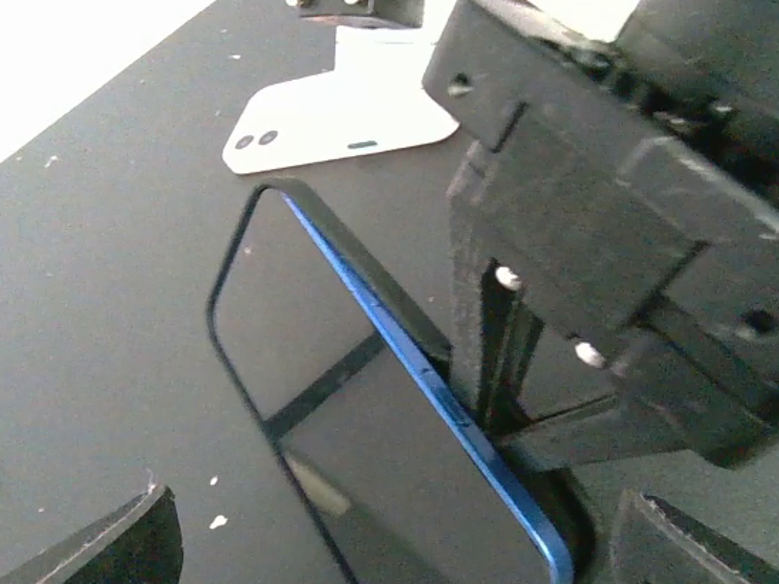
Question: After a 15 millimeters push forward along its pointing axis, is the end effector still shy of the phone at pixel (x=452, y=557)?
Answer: yes

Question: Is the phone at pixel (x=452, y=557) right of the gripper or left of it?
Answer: right

